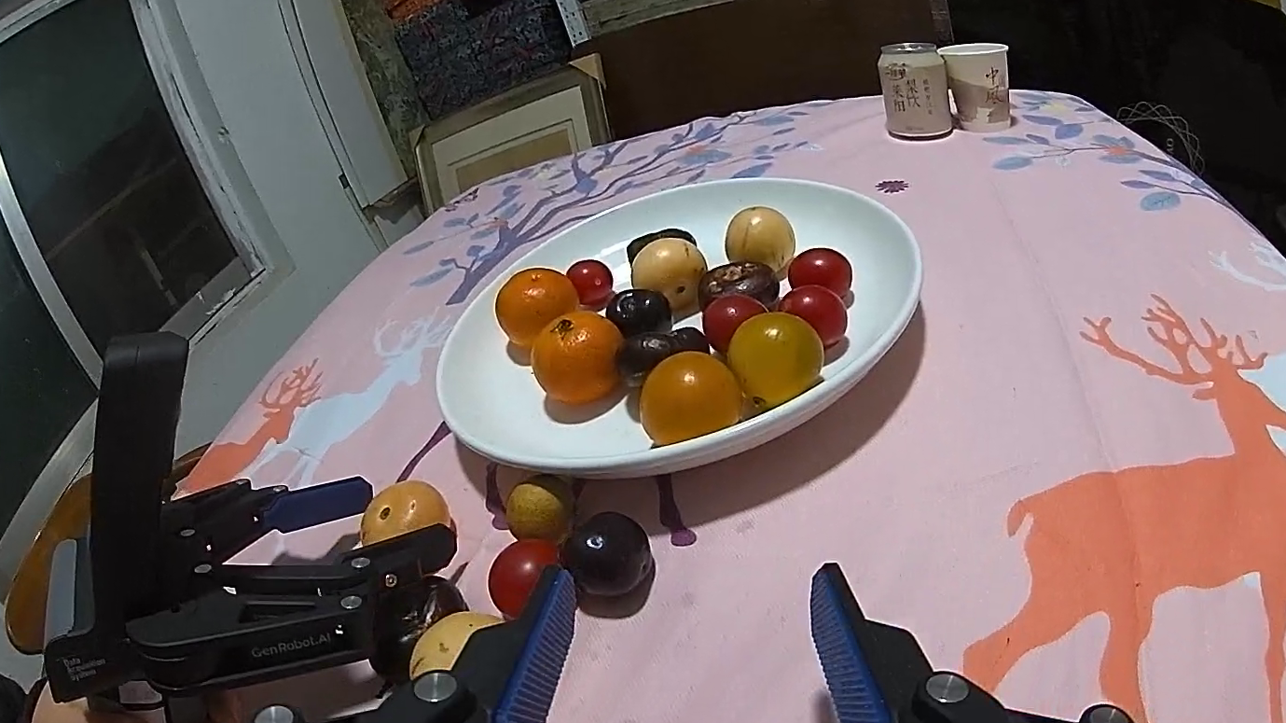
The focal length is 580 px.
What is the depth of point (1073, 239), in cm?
28.2
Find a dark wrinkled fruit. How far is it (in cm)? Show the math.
Pixel: (750, 278)
Edge pixels: (698, 285), (777, 284)
Size in pixels = sqrt((777 - 698)^2 + (285 - 284)^2) = 79 px
True size ≈ 4.0 cm
Depth = focal length * true size / size in pixels = 580 * 4.0 / 79 = 29.4 cm
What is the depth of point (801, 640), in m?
0.168
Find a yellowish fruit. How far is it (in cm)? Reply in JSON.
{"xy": [538, 510], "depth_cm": 21.1}
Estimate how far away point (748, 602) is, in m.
0.183
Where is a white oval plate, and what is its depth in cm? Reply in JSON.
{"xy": [496, 409], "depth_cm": 28.2}
